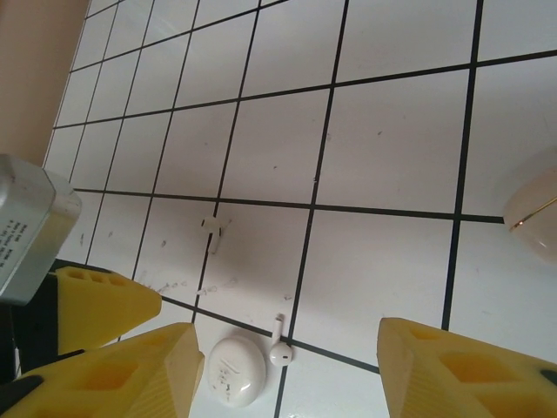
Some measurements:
What's the distance to the charging case at column 237, row 372 from the camera position? 246 millimeters
What horizontal-and-vertical displacement aligns the gripper with the charging case at column 237, row 372? 32 millimeters left, then 140 millimeters down
